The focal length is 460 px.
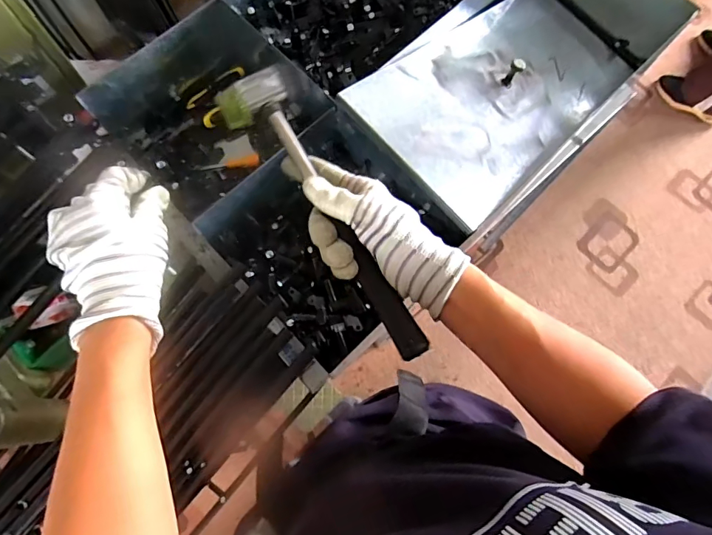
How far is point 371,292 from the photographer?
34.5 centimetres

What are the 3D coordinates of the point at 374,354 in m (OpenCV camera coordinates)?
(0.053, 0.244, 1.283)

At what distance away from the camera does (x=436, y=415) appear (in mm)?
412

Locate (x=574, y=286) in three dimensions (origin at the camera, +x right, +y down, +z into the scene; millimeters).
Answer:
(670, 58, 1393)

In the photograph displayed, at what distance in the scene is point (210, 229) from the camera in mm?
480

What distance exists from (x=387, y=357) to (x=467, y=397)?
792 mm

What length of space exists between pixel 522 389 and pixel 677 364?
1305 mm

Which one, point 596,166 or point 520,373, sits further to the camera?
point 596,166

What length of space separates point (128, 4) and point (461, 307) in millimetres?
1260

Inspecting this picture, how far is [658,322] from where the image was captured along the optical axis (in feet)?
4.51

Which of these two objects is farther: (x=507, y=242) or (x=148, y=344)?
(x=507, y=242)

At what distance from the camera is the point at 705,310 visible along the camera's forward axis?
1379 mm

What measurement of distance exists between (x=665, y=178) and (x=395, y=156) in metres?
1.46

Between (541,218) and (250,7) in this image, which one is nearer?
(250,7)

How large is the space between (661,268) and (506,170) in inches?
47.97

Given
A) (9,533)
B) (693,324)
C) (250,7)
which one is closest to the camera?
(9,533)

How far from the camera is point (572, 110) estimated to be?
574 mm

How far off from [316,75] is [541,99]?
27.6cm

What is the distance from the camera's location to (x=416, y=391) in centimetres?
46.2

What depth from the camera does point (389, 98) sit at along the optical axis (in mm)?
493

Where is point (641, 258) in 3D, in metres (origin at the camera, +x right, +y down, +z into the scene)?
(0.895, -0.029, 1.429)

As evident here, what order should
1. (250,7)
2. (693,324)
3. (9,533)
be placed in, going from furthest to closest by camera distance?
(693,324) → (250,7) → (9,533)

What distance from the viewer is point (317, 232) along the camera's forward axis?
14.06 inches
